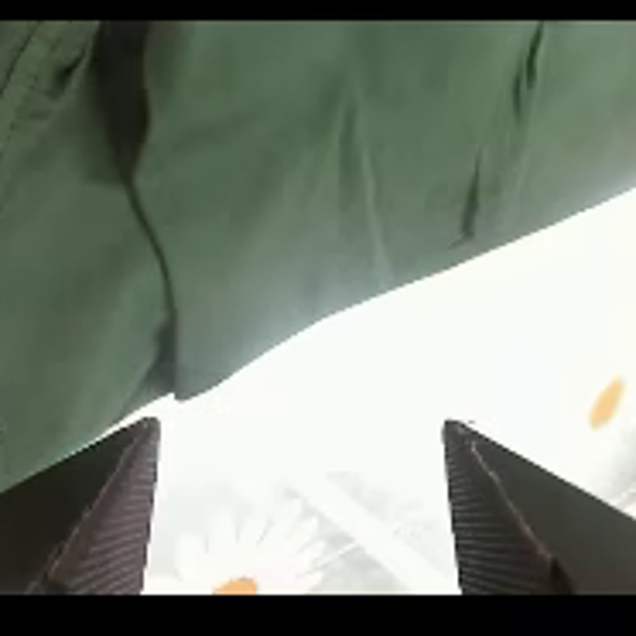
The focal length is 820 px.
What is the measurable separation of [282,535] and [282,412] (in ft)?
0.227

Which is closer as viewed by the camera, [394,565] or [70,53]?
[70,53]

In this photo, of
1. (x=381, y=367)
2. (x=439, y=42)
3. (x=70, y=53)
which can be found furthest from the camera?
(x=381, y=367)

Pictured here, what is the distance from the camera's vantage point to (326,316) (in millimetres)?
294

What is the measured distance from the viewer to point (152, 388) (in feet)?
0.868

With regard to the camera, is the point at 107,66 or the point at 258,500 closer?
the point at 107,66

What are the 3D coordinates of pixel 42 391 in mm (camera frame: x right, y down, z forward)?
(-76, 20, 226)

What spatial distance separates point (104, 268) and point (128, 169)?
0.091 ft

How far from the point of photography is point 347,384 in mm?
369

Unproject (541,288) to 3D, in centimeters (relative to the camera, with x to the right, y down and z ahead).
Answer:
(12.0, -1.6, 44.1)

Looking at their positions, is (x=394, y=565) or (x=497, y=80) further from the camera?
(x=394, y=565)

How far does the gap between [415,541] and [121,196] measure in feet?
1.022

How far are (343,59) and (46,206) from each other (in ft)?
0.323

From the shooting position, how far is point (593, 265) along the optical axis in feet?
1.527

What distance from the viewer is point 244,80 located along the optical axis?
0.723ft

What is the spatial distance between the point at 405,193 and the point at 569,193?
4.36 inches

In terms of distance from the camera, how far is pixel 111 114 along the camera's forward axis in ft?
0.661

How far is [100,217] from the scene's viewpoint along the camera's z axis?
0.705ft

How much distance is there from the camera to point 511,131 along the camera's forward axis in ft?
1.024

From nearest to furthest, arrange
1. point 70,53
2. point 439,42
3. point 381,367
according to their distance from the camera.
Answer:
point 70,53 < point 439,42 < point 381,367

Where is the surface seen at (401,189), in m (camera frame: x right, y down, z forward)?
(0.029, -0.045, 0.286)

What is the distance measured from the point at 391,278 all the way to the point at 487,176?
55 mm

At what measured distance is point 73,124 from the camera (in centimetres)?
19.7
